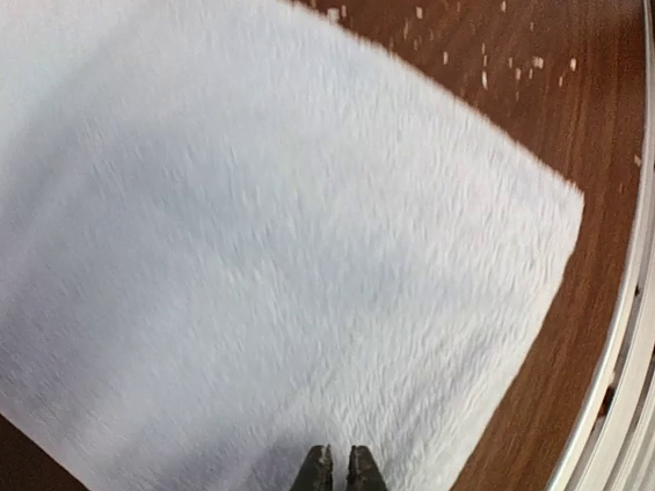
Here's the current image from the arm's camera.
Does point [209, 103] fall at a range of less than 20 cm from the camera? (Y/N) Y
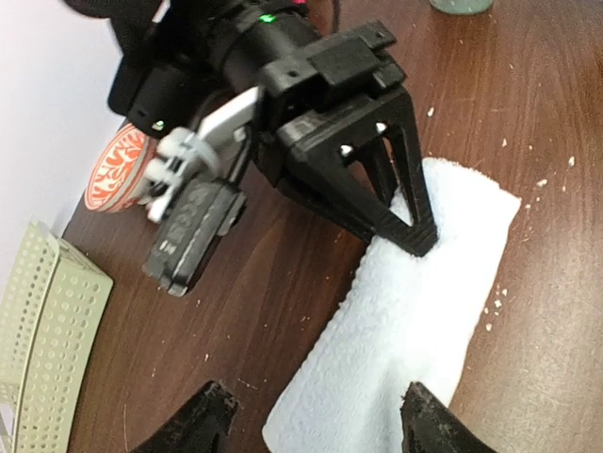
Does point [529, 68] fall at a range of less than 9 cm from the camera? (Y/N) N
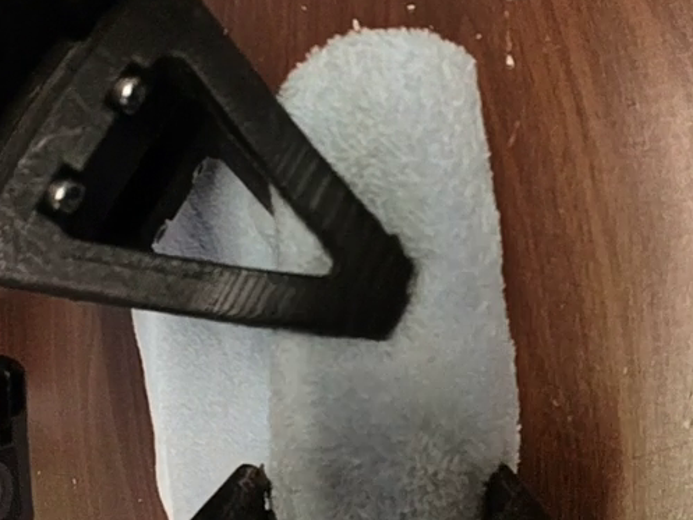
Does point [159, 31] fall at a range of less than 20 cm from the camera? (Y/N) Y
